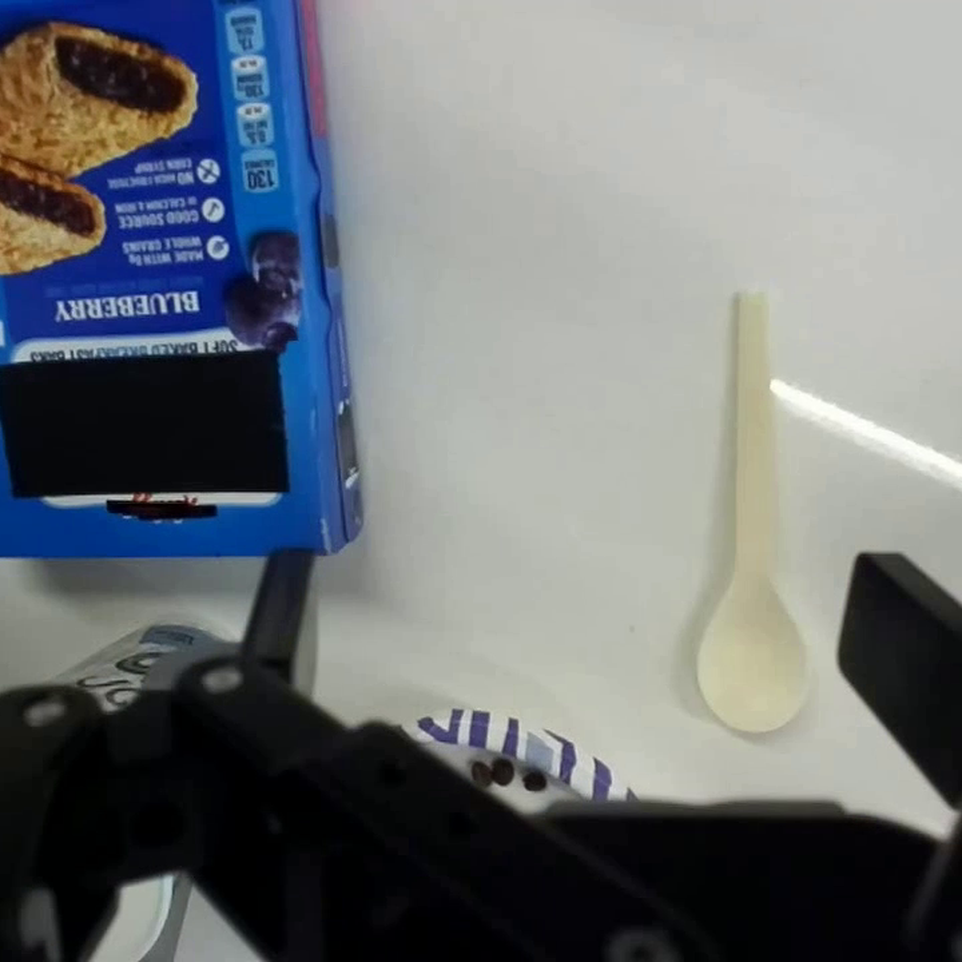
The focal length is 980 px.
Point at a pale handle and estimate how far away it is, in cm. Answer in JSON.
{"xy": [755, 425], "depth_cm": 32.3}
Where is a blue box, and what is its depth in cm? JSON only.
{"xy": [102, 124], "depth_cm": 30.1}
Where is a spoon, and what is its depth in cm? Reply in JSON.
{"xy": [750, 646], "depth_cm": 34.3}
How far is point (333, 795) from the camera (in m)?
0.09
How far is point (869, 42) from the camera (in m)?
0.29
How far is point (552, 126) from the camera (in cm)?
31.3
